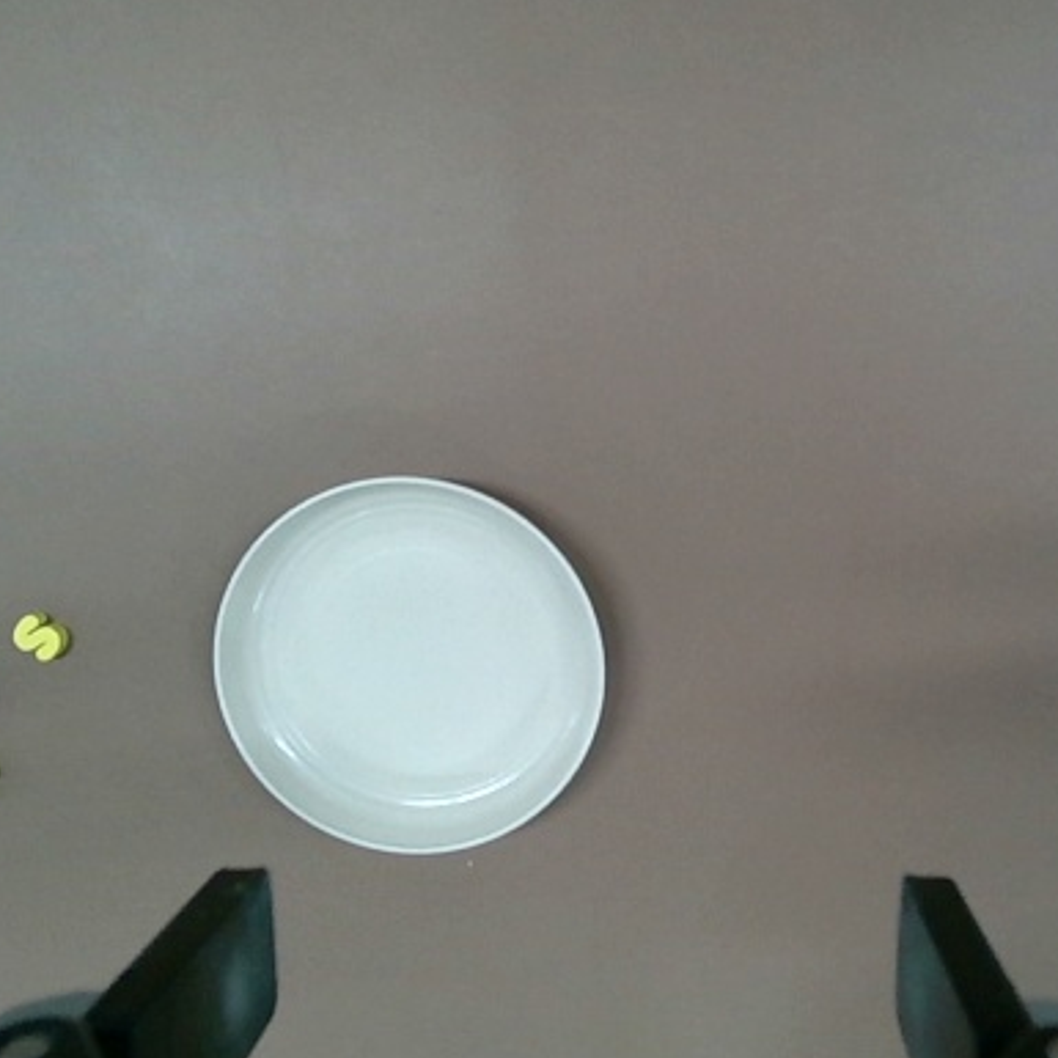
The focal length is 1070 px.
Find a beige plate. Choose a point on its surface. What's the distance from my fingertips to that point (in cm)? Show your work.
Where the fingertips would meet: at (596, 899), depth ≈ 16.4 cm
Beige plate: at (410, 663), depth ≈ 55.7 cm
Forward = object depth - fingertip depth = 55.7 - 16.4 = 39.3 cm
Right of the fingertips ≈ -12.3 cm
Down from the fingertips ≈ 1.9 cm
Straight-line distance = sqrt(forward^2 + right^2 + down^2) = sqrt(39.3^2 + (-12.3)^2 + 1.9^2) = 41.2 cm
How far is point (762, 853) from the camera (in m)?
0.575
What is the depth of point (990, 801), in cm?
56.8
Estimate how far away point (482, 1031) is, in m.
0.596
